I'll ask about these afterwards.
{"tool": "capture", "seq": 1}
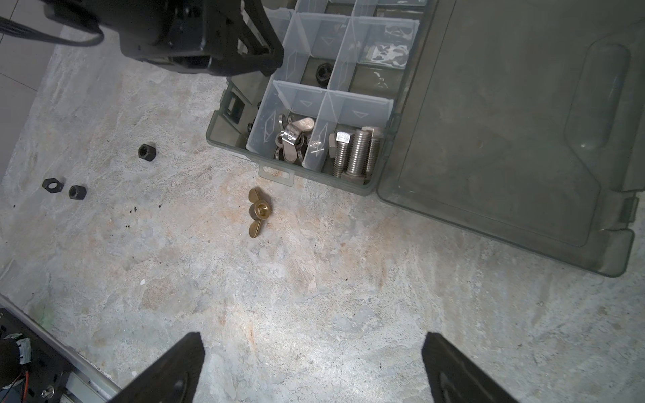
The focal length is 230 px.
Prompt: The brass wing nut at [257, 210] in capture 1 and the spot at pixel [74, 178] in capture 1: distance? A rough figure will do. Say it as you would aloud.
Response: thirty-eight centimetres

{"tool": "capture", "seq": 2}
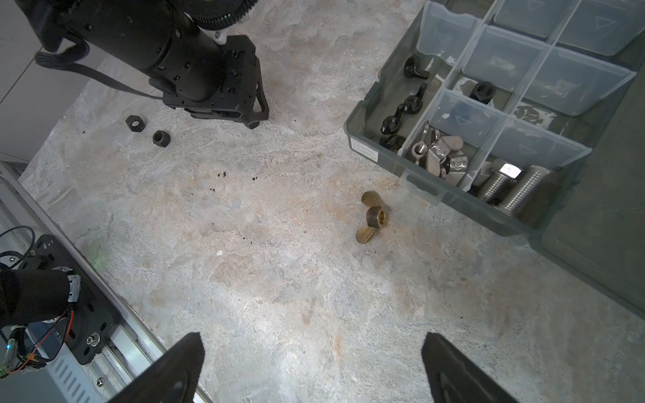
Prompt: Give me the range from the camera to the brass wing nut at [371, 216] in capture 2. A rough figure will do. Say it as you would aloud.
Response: twenty-five centimetres

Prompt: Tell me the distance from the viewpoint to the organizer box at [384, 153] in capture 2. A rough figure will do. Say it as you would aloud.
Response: twenty-three centimetres

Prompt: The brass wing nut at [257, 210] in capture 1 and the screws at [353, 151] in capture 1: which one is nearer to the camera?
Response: the screws

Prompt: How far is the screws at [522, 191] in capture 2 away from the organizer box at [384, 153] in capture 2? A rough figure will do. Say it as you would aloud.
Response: thirteen centimetres

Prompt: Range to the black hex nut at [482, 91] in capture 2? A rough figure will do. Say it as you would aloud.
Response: twenty-six centimetres

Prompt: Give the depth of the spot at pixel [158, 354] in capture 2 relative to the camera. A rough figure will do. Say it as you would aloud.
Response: thirty centimetres

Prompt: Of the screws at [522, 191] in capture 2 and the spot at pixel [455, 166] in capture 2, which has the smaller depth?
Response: the screws at [522, 191] in capture 2

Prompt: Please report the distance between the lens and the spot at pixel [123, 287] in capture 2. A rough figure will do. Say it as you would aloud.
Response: thirty-three centimetres

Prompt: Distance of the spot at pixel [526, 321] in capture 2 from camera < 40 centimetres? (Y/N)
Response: Y

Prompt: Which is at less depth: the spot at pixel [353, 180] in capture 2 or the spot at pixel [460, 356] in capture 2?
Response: the spot at pixel [460, 356] in capture 2

